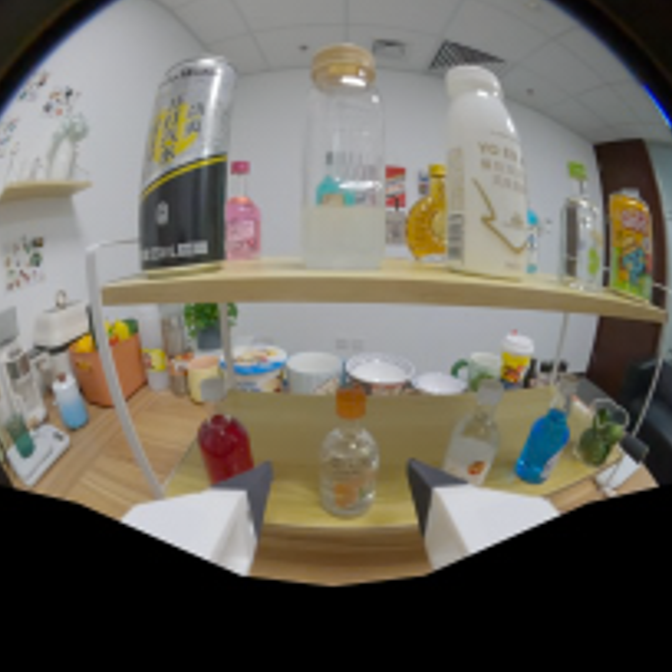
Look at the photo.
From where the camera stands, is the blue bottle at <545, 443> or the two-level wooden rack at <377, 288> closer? the two-level wooden rack
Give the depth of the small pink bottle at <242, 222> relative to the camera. around 232 mm
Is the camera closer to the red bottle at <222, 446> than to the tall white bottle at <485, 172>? no
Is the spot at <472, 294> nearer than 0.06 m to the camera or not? no
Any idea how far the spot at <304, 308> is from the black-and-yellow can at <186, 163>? around 1917 mm
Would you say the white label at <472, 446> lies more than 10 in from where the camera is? no
